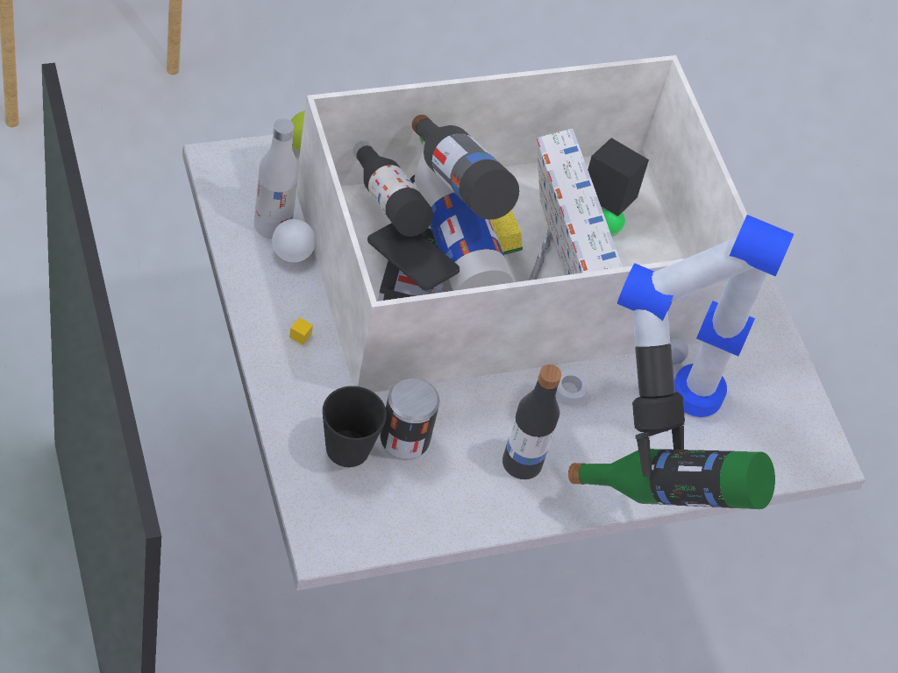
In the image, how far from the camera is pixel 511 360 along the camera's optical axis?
3.00 metres

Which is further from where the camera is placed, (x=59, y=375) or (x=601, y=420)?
(x=59, y=375)

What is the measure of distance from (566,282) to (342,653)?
1085 millimetres

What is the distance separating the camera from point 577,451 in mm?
2954

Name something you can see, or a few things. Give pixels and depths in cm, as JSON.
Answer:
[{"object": "bottle", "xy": [276, 181], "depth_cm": 299.5}, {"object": "can", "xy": [409, 418], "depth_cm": 281.7}]

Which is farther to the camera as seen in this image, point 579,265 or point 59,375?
point 59,375

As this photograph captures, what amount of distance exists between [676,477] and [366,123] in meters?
0.78

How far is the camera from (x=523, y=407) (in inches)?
110.37

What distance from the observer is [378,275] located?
3.09m

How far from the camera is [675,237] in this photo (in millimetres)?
3220

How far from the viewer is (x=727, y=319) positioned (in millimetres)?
2815

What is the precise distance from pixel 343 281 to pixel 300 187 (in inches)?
10.39

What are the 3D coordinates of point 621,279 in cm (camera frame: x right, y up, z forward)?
(25.0, 8.2, 289.7)

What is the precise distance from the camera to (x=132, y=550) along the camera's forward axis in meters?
2.71

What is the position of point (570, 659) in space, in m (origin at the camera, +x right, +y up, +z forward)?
(0.226, -0.600, 3.705)

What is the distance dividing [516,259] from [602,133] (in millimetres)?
277

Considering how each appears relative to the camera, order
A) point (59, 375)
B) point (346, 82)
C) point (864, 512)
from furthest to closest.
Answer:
point (346, 82)
point (864, 512)
point (59, 375)

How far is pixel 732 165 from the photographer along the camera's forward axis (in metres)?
4.49
